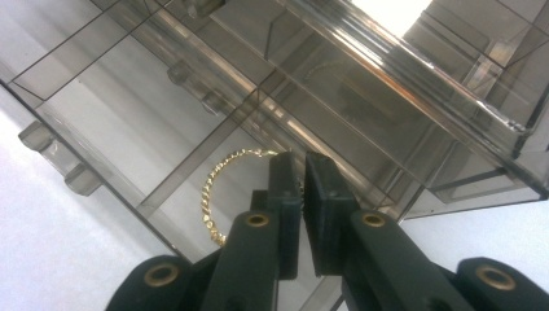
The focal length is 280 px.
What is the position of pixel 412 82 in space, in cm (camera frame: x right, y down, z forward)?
(3.4, -1.8, 6.9)

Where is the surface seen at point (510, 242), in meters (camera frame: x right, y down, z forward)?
(0.146, 0.054, 0.172)

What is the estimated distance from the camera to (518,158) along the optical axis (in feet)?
0.215

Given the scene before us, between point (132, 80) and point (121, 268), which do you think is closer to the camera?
point (121, 268)

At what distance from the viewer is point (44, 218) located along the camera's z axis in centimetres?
14.3

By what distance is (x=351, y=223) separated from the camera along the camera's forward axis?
0.067 meters

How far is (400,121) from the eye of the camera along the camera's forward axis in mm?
83

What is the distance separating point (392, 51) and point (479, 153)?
0.033 metres

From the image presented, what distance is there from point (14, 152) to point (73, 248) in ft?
0.205

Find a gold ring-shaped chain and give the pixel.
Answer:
(223, 195)

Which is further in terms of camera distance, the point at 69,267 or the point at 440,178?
the point at 69,267

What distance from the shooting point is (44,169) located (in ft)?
0.492

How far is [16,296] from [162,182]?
0.081 m

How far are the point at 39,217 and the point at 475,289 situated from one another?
18.1cm

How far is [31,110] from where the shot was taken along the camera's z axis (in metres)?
0.158

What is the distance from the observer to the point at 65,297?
0.134m

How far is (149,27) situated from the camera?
0.165 metres

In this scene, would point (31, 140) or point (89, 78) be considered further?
point (89, 78)
